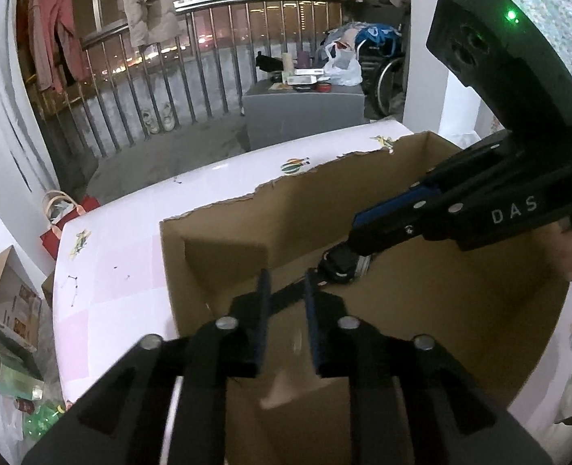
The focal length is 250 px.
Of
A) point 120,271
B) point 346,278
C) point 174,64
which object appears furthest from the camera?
point 174,64

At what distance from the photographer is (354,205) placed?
262 mm

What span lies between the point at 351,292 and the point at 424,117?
1.333 metres

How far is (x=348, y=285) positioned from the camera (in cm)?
24.9

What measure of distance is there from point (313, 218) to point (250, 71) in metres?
2.114

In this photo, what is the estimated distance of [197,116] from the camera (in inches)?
75.01

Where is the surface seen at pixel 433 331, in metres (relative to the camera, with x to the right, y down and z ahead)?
(0.144, 0.100, 0.199)

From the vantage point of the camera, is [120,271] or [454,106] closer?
[120,271]

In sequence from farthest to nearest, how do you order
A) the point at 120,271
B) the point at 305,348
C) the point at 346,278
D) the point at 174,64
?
1. the point at 174,64
2. the point at 120,271
3. the point at 346,278
4. the point at 305,348

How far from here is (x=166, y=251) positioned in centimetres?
15.2

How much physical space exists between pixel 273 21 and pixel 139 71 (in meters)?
1.196

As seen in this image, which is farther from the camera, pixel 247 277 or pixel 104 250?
pixel 104 250

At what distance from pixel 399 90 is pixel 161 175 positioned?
170.8 cm

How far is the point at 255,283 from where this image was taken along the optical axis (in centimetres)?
26.1

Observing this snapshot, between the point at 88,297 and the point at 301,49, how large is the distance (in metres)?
2.369

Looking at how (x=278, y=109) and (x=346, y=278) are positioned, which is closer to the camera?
(x=346, y=278)

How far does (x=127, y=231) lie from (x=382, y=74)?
1.660 m

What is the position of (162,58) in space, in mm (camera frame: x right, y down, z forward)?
(-994, -1360, 1440)

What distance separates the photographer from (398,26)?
3.997 feet

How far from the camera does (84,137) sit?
1506 mm

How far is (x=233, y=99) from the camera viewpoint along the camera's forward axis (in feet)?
6.344

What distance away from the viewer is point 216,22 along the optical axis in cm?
139.4

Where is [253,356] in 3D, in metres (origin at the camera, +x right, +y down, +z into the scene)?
(-0.010, 0.038, 0.069)
